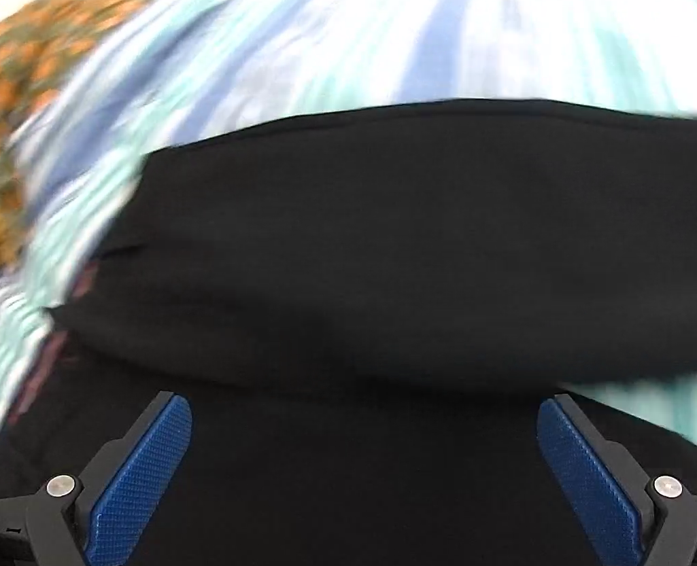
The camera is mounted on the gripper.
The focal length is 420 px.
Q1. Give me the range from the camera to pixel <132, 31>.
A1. 464 millimeters

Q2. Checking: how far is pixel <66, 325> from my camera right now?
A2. 226 millimeters

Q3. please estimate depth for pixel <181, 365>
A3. 187 millimeters

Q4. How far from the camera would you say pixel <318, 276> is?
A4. 185 millimeters

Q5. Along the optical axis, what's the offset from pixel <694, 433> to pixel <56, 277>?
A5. 163 millimeters

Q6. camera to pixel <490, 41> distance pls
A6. 308 millimeters

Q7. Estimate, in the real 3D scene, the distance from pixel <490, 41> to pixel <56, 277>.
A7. 419 millimeters

